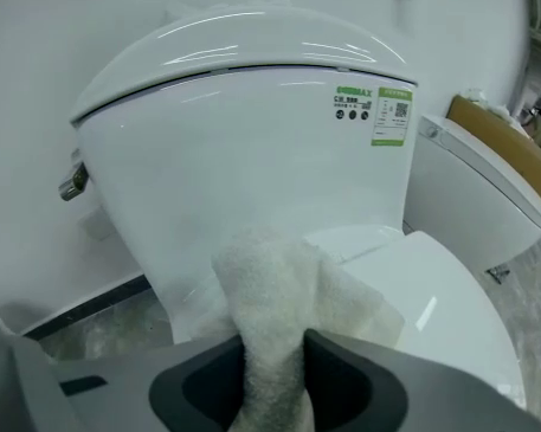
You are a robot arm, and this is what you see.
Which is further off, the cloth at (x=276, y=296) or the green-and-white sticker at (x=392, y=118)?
The green-and-white sticker.

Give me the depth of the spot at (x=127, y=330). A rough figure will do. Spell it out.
Forty-nine centimetres.

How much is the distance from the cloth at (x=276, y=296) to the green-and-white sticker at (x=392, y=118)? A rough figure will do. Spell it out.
Twenty-three centimetres.

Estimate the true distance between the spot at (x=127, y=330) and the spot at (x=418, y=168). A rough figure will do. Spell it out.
One hundred thirty-eight centimetres.

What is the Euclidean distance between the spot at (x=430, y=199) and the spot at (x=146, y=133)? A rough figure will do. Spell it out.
Ninety-five centimetres.

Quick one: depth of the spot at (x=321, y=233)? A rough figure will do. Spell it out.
Twenty-six centimetres.

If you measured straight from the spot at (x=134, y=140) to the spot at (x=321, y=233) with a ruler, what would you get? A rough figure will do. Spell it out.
Twenty-five centimetres.

